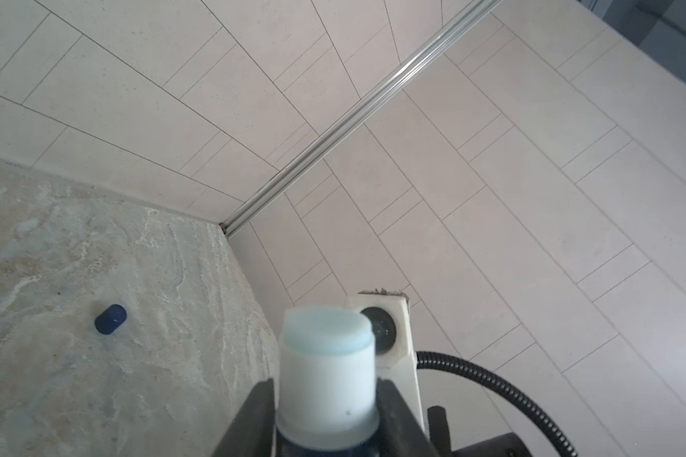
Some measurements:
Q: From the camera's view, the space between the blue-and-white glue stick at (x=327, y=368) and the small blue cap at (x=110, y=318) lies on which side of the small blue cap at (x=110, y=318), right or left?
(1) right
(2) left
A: 1
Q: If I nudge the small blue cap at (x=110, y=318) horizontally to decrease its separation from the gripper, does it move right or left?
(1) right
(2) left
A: 1
